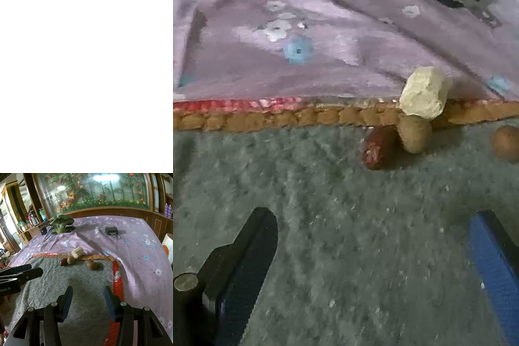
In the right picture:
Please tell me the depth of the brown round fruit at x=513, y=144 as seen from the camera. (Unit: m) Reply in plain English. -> I'd estimate 0.208m.
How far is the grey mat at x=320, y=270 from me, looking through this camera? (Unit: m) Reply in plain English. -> 0.162m from the camera.
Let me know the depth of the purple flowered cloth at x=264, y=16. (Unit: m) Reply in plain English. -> The depth is 0.282m.
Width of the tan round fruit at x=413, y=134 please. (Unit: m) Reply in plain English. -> Roughly 0.020m.
